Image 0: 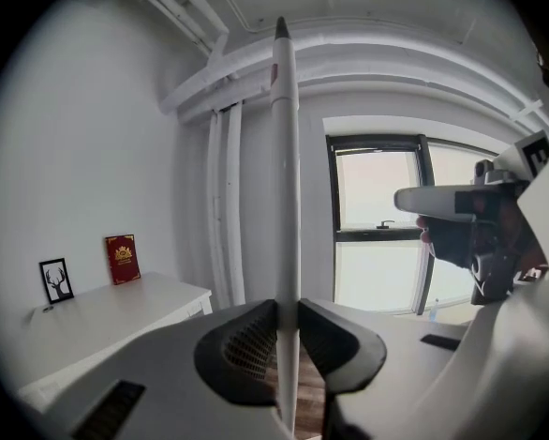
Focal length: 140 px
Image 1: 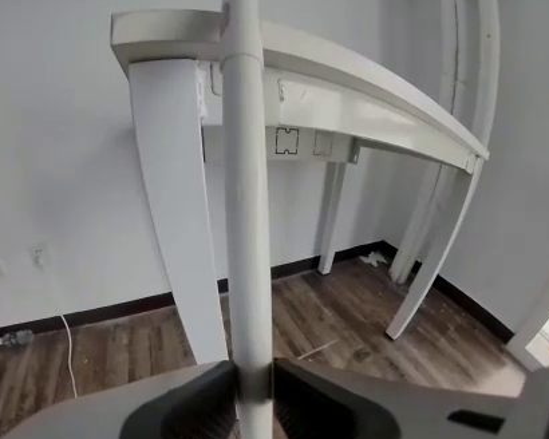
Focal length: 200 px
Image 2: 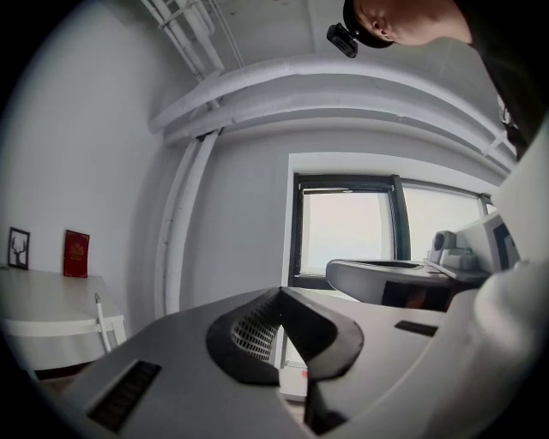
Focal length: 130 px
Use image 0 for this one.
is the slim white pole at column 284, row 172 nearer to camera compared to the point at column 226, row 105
yes
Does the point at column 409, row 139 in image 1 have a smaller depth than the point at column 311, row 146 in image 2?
yes
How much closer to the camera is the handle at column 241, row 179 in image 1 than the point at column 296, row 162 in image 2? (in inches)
32.8 inches
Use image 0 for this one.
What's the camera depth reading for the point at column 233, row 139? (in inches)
~35.7 inches
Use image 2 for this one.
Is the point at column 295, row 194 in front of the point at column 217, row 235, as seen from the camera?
no
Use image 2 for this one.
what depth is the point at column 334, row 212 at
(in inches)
~40.3 inches
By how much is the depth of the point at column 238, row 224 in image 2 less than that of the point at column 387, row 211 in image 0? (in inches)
7.8 inches
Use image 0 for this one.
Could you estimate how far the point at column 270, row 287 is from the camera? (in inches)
~42.3 inches
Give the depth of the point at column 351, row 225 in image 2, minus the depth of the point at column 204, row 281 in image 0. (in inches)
-8.9 inches
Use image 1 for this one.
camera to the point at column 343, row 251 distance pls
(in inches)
~47.8 inches
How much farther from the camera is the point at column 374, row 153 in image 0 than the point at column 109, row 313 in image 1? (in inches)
16.1 inches
